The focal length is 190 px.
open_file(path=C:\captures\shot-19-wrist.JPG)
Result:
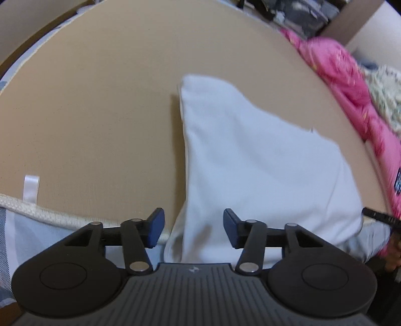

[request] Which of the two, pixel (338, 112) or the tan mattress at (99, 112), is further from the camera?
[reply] pixel (338, 112)
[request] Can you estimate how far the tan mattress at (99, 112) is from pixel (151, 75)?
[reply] 12.8 centimetres
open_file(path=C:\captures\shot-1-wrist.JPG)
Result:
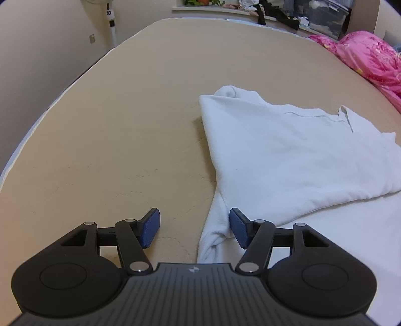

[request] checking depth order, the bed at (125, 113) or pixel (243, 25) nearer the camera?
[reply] the bed at (125, 113)
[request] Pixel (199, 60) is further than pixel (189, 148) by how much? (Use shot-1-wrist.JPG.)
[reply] 20.6 centimetres
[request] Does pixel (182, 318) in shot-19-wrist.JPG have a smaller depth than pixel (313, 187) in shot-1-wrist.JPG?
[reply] yes
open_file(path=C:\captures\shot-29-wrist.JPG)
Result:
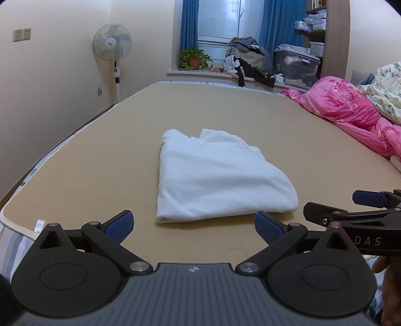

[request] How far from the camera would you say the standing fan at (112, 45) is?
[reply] 161.4 centimetres
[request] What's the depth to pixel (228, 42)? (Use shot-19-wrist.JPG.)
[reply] 53.4 centimetres
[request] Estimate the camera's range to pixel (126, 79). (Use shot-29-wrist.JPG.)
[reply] 213.7 centimetres
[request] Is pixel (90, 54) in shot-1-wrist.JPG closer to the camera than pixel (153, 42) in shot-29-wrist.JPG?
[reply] yes
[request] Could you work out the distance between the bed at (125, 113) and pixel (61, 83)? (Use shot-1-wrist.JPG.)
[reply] 162.4 centimetres
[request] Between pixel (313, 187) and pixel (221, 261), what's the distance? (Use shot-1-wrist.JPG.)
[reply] 14.1 centimetres
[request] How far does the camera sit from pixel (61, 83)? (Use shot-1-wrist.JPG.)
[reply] 124.1 centimetres
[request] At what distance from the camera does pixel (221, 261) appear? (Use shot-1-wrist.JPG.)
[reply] 14.9 centimetres
